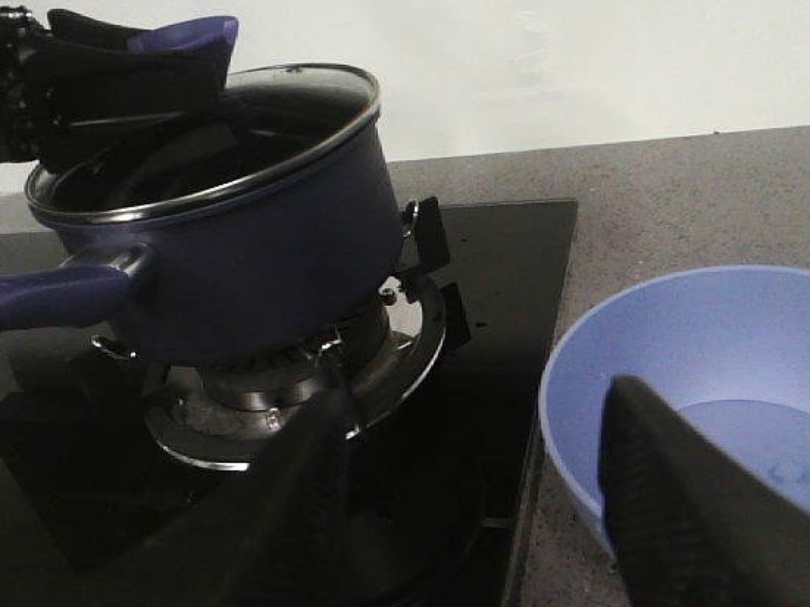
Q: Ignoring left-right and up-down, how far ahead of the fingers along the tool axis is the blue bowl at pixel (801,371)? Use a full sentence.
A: Ignoring sideways offset, the blue bowl at pixel (801,371) is ahead of the fingertips along the gripper's axis by 0.173 m.
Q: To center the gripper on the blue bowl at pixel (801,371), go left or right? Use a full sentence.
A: Relative to the gripper, the blue bowl at pixel (801,371) is on the right.
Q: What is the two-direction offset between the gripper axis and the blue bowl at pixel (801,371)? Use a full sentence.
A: Aligning the claw with the blue bowl at pixel (801,371) in gripper coordinates takes 0.143 m to the right and 0.093 m down.
